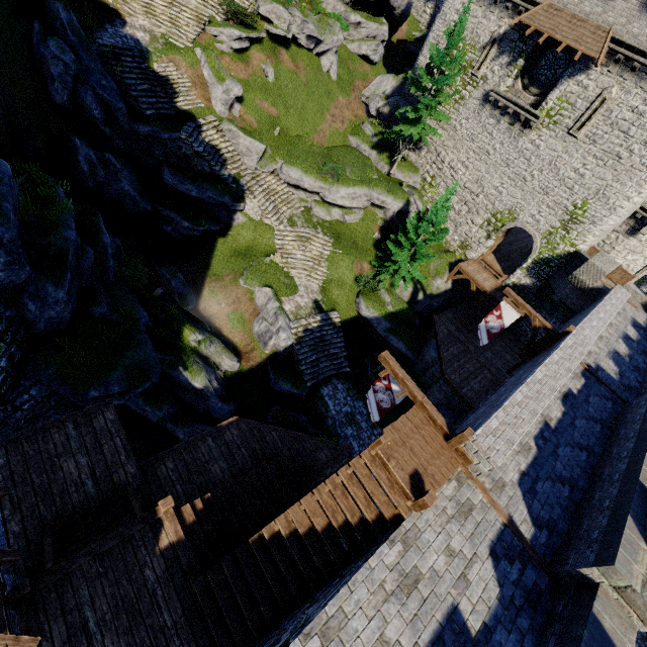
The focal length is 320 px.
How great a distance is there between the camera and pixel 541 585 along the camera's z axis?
797 centimetres

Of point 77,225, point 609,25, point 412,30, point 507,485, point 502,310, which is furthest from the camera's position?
point 412,30

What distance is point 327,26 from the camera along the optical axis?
87.8 feet

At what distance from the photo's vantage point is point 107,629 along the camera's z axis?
701 centimetres

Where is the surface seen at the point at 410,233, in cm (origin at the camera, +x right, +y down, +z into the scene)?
(591, -612, 2188)

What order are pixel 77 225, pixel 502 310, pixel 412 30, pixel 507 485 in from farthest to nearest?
pixel 412 30
pixel 502 310
pixel 77 225
pixel 507 485

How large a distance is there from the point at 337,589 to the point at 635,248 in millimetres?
30557

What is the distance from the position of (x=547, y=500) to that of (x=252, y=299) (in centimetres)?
1720

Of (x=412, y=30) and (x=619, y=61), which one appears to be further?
(x=412, y=30)

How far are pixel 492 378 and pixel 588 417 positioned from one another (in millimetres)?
8832

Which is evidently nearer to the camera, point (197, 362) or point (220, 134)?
point (197, 362)

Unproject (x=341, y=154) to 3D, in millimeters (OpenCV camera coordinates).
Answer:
(1459, -13961, 26672)

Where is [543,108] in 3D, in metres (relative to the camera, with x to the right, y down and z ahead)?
(14.51, -14.17, 21.34)

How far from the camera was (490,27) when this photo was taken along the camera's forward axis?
22391mm

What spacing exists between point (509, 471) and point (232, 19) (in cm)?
3125

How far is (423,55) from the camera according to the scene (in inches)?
1030

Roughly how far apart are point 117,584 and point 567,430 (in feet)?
47.9

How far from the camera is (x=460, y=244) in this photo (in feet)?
90.8

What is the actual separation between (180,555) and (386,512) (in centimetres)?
529

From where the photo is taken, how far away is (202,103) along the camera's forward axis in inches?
829

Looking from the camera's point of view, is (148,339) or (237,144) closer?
(148,339)

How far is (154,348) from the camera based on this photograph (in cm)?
1459

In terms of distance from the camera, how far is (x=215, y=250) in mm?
21891
